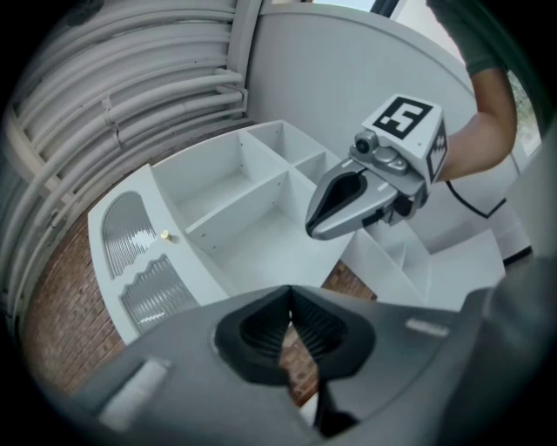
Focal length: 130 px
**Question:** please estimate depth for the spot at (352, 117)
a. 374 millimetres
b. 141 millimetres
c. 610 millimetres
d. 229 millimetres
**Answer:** c

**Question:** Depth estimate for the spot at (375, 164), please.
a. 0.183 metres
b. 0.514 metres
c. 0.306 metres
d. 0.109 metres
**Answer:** d

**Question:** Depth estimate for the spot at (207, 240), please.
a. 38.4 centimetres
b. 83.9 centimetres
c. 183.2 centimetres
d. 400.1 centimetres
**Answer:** a

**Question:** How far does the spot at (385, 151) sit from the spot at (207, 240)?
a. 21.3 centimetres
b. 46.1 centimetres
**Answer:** b

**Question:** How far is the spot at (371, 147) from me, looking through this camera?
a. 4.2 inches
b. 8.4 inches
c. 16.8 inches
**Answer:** a

